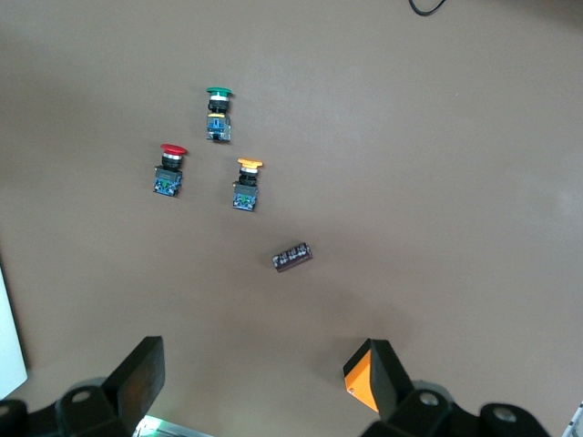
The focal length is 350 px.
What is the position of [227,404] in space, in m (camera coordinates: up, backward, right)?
(-0.345, -0.653, -0.124)

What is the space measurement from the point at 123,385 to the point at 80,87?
1.939 feet

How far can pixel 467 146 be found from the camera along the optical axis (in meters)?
0.558

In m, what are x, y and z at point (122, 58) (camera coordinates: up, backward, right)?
(0.253, -0.549, -0.269)

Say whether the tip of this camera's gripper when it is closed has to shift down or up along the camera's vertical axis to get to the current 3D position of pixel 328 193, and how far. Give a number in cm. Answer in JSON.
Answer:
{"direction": "up", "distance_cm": 10.3}

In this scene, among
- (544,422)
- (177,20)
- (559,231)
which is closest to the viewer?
(177,20)

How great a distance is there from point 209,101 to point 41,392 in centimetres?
63.0

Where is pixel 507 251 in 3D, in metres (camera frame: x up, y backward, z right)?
(-0.053, -0.587, 0.359)

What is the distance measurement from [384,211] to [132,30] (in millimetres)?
490

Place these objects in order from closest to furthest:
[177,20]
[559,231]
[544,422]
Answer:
1. [177,20]
2. [559,231]
3. [544,422]

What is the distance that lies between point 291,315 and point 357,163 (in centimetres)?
28.4

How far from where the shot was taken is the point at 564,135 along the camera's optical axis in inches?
21.69

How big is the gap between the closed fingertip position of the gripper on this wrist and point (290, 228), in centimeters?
42.8

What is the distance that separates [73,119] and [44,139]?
6.2 cm

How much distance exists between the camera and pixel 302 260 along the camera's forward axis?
1.900ft

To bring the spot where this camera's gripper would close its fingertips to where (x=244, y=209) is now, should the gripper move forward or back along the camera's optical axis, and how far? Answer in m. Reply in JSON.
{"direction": "forward", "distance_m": 0.398}

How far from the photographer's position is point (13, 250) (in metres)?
0.611

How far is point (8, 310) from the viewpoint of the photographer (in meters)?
0.620

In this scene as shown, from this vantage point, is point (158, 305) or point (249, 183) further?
point (158, 305)

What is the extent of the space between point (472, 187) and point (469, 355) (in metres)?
0.300

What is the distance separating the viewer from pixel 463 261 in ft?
1.942

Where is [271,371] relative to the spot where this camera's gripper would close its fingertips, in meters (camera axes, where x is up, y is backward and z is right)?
(-0.217, -0.475, -0.029)

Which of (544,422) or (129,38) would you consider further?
(544,422)

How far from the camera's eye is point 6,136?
57.5cm

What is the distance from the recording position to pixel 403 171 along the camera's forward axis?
568 mm

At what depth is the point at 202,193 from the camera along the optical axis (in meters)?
0.583

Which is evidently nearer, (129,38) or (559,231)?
(129,38)
